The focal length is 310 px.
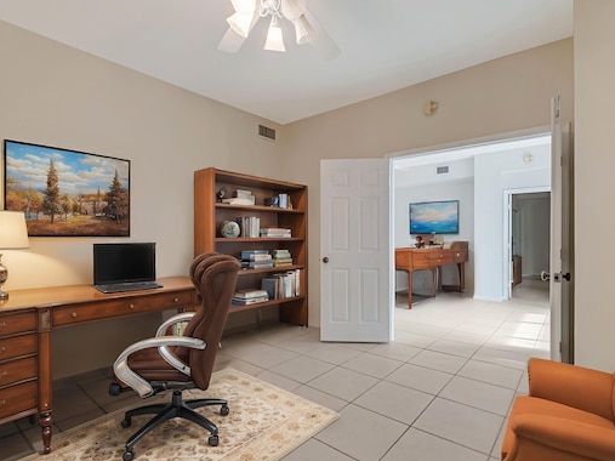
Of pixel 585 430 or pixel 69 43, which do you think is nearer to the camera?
pixel 585 430

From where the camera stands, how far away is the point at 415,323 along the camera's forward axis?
4.15 m

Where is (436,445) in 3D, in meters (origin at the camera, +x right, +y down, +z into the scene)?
(0.74, 1.23, 1.68)

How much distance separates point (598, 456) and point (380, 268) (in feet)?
8.65

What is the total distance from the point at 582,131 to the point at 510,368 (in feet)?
6.75

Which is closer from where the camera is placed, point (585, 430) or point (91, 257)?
point (585, 430)

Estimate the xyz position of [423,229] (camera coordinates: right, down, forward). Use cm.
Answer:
(267, -1, 687)

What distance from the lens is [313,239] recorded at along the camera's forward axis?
412cm

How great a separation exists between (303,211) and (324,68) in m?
1.70

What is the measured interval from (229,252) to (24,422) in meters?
2.09

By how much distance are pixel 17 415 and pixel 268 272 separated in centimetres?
252

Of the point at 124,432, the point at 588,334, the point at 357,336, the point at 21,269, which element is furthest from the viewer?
the point at 357,336

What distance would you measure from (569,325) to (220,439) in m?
2.64

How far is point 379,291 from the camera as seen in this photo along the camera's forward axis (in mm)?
3508

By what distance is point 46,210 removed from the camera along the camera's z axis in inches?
105

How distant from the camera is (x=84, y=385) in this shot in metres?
2.71

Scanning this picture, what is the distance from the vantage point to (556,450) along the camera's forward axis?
95cm

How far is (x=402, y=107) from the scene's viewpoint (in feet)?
11.3

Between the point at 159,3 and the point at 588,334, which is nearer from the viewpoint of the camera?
the point at 588,334

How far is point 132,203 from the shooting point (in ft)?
10.2

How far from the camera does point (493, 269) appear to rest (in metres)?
5.58

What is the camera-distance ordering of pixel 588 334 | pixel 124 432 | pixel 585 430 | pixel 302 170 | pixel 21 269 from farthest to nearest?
pixel 302 170 > pixel 21 269 > pixel 124 432 > pixel 588 334 > pixel 585 430

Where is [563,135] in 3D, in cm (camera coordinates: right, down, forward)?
(205, -76, 233)
